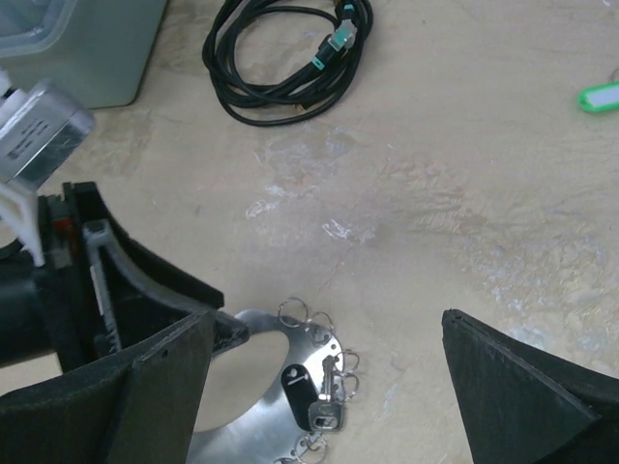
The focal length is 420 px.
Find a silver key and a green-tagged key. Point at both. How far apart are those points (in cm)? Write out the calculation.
Silver key: at (327, 408), depth ≈ 29.8 cm
Green-tagged key: at (614, 96), depth ≈ 30.5 cm
Difference in the image plane ≈ 30.9 cm
Depth difference = 30.5 - 29.8 = 0.7 cm
Straight-line distance = √(difference in the image plane² + depth difference²) = √(30.9² + 0.7²) = 30.9 cm
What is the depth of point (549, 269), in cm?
28.9
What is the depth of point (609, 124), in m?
0.307
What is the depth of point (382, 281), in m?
0.320
